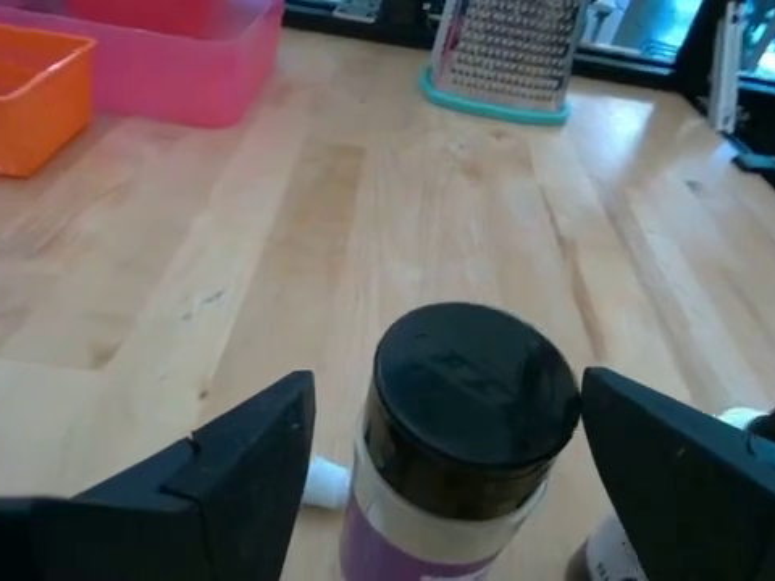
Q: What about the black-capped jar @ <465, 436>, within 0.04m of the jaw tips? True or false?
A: true
